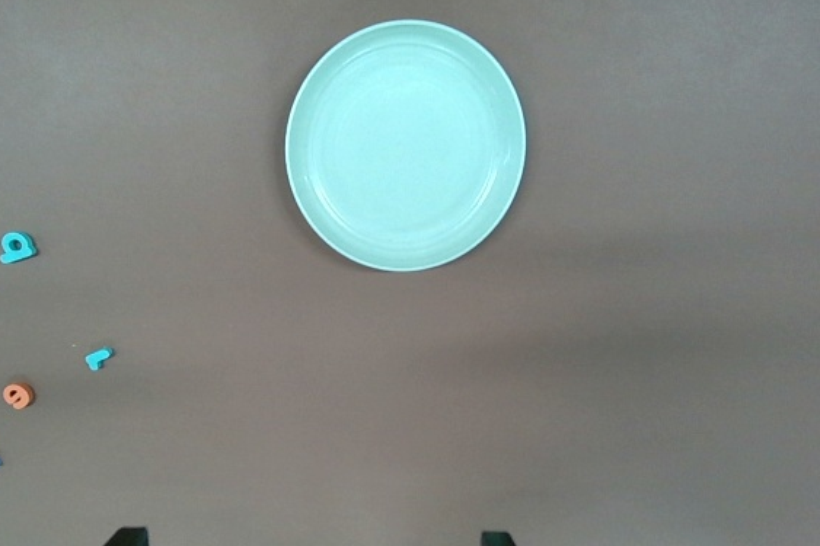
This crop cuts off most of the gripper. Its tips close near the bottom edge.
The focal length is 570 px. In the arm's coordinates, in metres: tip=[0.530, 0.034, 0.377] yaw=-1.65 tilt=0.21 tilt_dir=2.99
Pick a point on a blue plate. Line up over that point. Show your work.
Blue plate: at (407, 125)
Where the gripper would land: (347, 273)
Gap right in the picture ≈ 0.052 m
Gap up in the picture ≈ 0.129 m
Picture right, in the arm's axes = (cos(yaw), sin(yaw)) = (cos(-1.65), sin(-1.65)) = (-0.079, -0.997)
Picture up, in the arm's axes = (-sin(yaw), cos(yaw)) = (0.997, -0.079)
Move = gap right * picture right + gap up * picture up = 0.052 * (-0.079, -0.997) + 0.129 * (0.997, -0.079) = (0.125, -0.062) m
Goal = tip + move = (0.530, 0.034) + (0.125, -0.062) = (0.655, -0.028) m
Distance to move = sqrt(0.125^2 + (-0.062)^2) = 0.140 m
Lined up already (within 0.02 m)? 0.140 >= 0.02, so no
